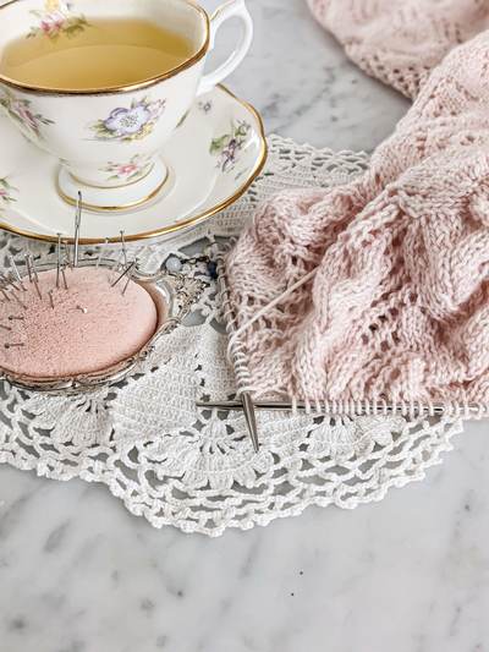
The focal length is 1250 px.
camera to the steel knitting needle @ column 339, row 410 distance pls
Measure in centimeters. 48.8 centimetres.
